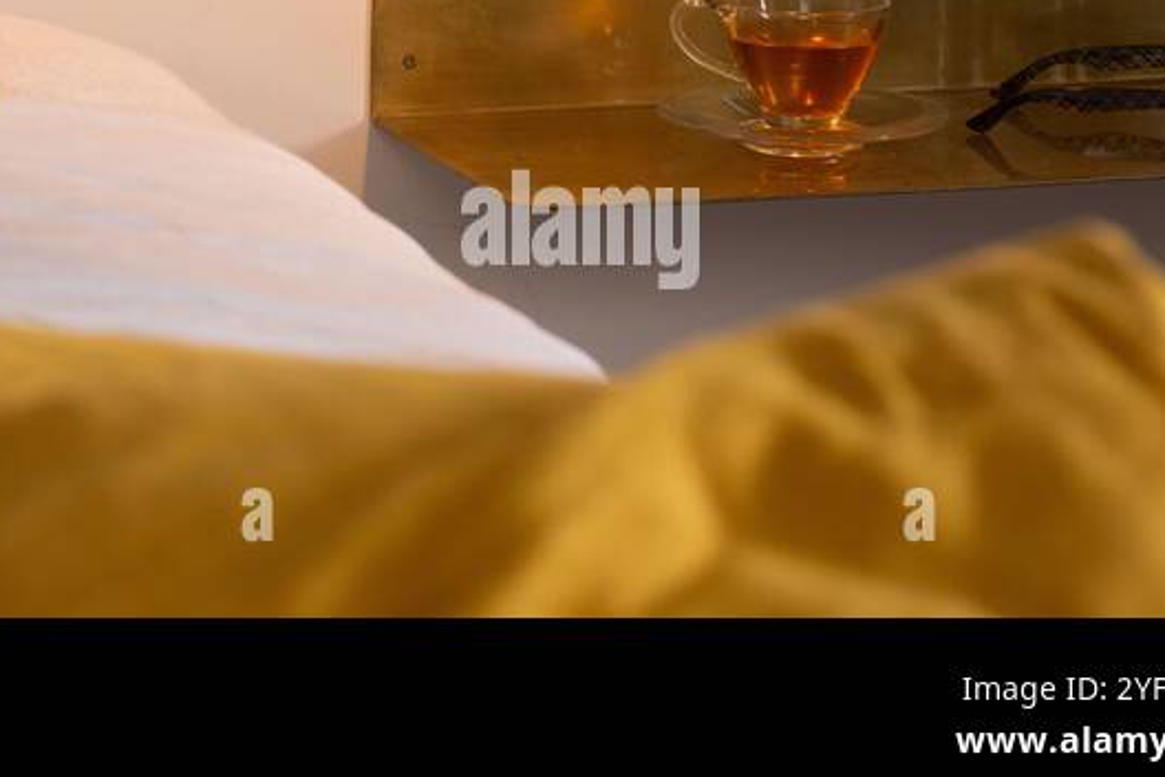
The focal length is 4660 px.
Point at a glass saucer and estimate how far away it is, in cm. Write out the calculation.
Pixel: (806, 140)
Edge pixels: (658, 111), (943, 122)
Size in pixels = sqrt((943 - 658)^2 + (122 - 111)^2) = 285 px
Actual size ≈ 13.9 cm
Distance from the camera = focal length * actual size / size in pixels = 4660 * 13.9 / 285 = 227.3 cm
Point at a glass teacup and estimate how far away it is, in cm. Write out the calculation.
Pixel: (791, 45)
Edge pixels: (667, 29), (874, 58)
Size in pixels = sqrt((874 - 667)^2 + (58 - 29)^2) = 209 px
Actual size ≈ 10.1 cm
Distance from the camera = focal length * actual size / size in pixels = 4660 * 10.1 / 209 = 225.2 cm
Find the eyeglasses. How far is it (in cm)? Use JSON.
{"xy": [1130, 91], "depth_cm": 231.1}
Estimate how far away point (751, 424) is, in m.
1.40
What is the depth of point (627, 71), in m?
2.37
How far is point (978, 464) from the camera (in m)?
1.40
